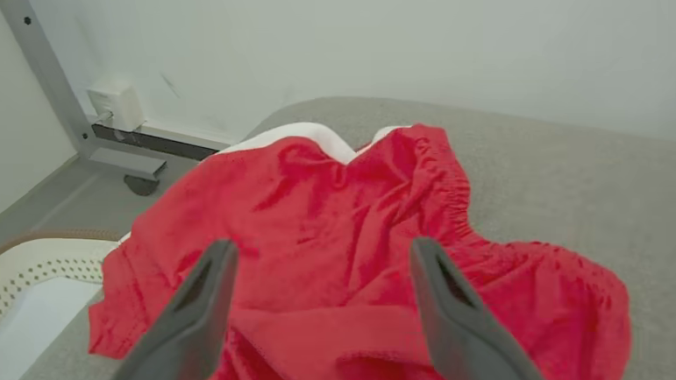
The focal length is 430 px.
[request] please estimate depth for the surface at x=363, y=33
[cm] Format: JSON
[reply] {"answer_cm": 65.0}
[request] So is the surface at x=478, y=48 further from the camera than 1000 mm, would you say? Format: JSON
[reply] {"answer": false}
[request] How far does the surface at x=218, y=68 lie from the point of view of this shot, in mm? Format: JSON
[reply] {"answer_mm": 816}
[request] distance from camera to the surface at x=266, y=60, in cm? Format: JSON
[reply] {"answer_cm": 77.0}
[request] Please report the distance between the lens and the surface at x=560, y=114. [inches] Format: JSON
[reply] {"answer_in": 24.3}
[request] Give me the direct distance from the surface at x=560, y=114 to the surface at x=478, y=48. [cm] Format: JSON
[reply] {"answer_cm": 14.9}
